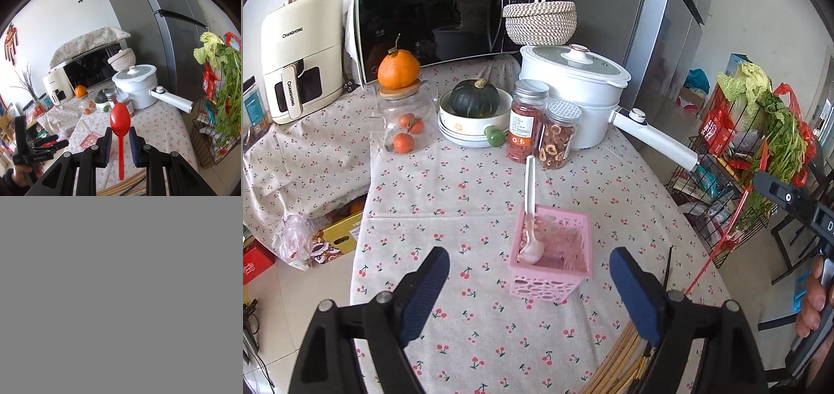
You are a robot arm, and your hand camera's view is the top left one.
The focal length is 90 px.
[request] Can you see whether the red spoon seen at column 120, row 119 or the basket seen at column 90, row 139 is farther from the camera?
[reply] the basket
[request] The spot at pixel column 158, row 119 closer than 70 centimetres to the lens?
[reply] yes
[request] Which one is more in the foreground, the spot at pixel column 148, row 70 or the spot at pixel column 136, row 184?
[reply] the spot at pixel column 136, row 184
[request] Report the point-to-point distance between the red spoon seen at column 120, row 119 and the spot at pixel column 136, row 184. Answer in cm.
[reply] approx. 23.8 centimetres
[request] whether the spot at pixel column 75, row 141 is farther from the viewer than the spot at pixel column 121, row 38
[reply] no
